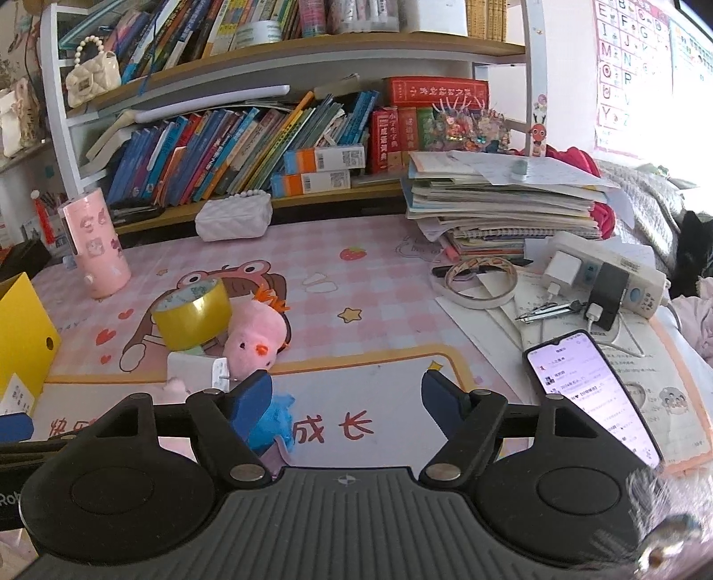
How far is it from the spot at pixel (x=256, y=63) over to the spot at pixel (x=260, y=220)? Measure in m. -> Straight line: 0.332 m.
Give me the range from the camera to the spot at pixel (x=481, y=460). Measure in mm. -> I'd estimate 60 mm.
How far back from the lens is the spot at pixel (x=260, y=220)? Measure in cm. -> It's 51.7 cm away.
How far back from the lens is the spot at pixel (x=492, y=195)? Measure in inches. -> Looks like 14.8 in.
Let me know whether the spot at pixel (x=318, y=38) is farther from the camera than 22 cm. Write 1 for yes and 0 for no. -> 1
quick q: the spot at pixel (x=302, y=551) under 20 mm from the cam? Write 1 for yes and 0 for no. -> 0
